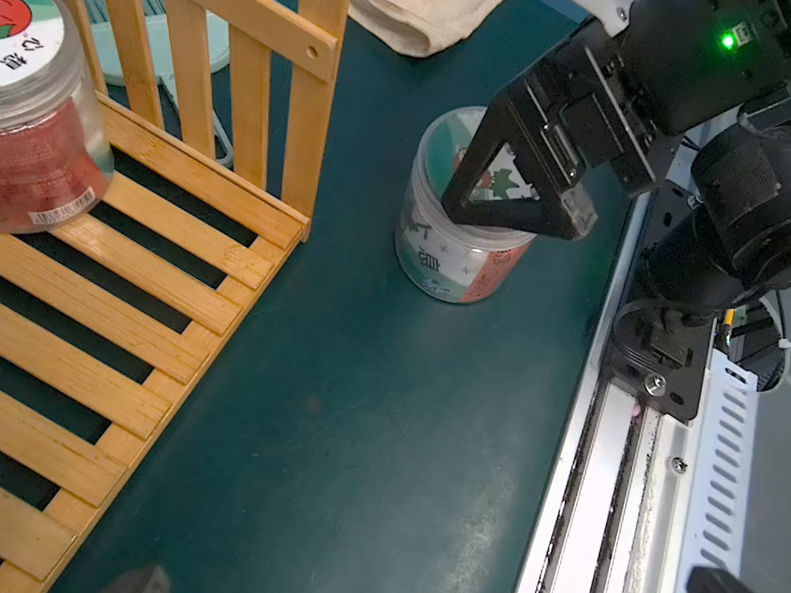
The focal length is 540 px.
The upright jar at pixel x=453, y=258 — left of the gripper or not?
No.
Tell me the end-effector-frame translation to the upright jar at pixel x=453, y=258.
0.6 inches right, 1.7 inches down and 8.5 inches forward.
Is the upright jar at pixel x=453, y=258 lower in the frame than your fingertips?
No.
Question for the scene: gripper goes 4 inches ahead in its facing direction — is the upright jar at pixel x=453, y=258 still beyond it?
Yes.
